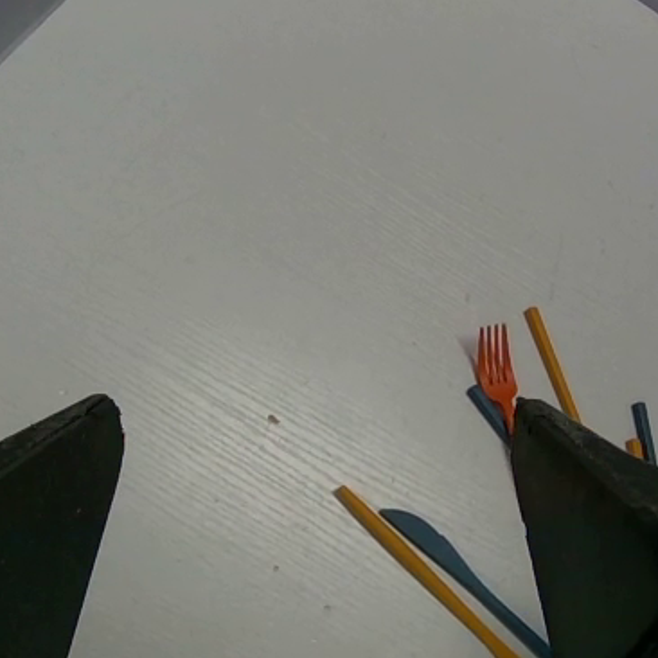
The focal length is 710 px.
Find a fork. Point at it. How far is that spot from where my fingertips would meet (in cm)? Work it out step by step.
Where the fingertips would meet: pixel (313, 413), depth ≈ 14.9 cm
Fork: pixel (493, 358), depth ≈ 44.8 cm
Forward = object depth - fingertip depth = 44.8 - 14.9 = 29.9 cm
Right of the fingertips ≈ 10.4 cm
Down from the fingertips ≈ -0.1 cm
Total distance = √(forward² + right² + down²) = √(29.9² + 10.4² + (-0.1)²) = 31.7 cm
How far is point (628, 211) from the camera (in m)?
0.53
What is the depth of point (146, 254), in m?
0.41
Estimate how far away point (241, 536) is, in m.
0.37
